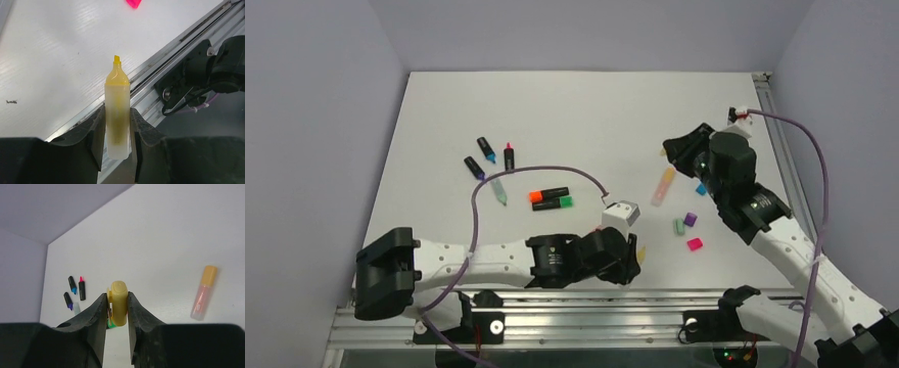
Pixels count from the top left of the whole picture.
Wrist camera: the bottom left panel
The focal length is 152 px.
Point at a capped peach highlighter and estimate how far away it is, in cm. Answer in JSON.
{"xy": [204, 293], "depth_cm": 30.6}
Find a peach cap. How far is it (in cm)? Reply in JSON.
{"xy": [209, 274], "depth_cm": 30.6}
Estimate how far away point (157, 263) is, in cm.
40.6
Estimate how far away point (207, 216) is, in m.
0.35
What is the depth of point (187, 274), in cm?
35.1
